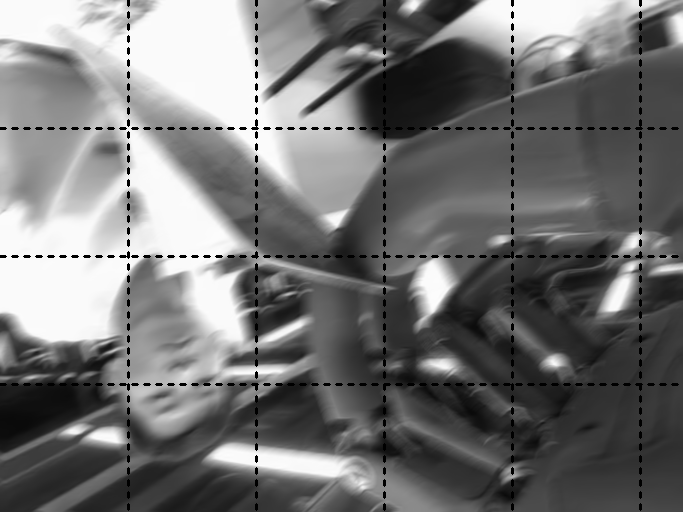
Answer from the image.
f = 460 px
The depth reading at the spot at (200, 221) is 44.5 cm.
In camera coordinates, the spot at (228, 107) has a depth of 40.6 cm.
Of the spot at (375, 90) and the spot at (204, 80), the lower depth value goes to the spot at (204, 80).
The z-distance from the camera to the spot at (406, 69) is 71.6 cm.
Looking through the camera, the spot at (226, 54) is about 40.6 cm away.
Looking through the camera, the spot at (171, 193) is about 46.6 cm away.
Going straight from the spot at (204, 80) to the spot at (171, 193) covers 11.7 cm.
